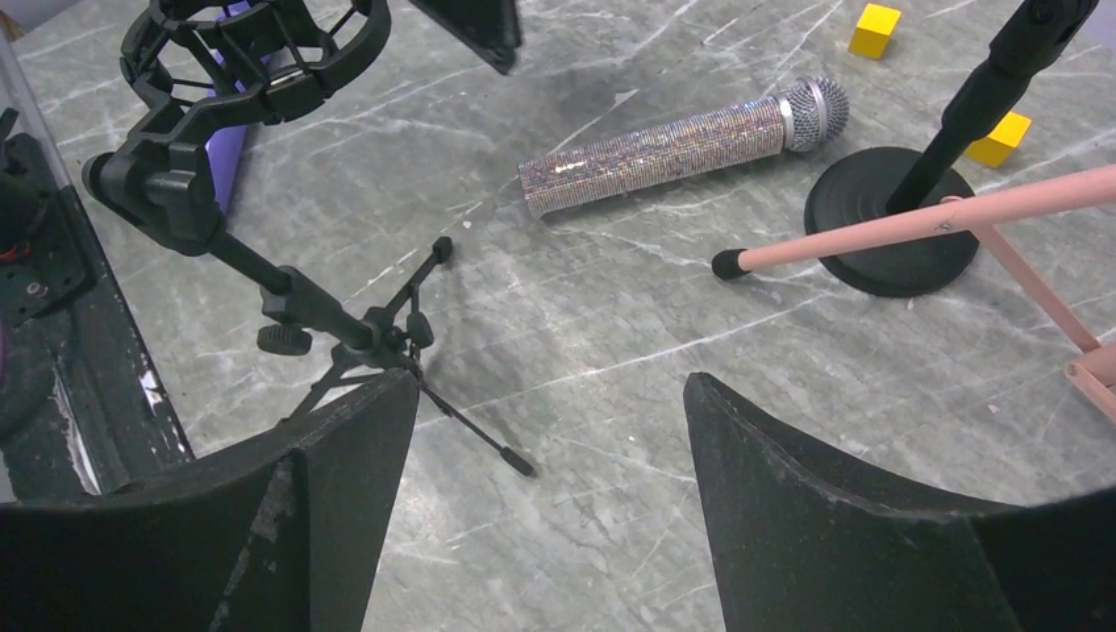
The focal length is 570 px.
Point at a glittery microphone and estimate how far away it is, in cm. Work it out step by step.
Location: (796, 119)
Edge pixels: (526, 198), (847, 101)
Apparent size = √((847 − 526)² + (198 − 101)²) = 335 px
True size ≈ 22.7 cm
Distance from the camera = focal length × true size / apparent size = 570 × 22.7 / 335 = 38.6 cm
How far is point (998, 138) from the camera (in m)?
0.378
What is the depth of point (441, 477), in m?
0.373
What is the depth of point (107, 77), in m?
0.556
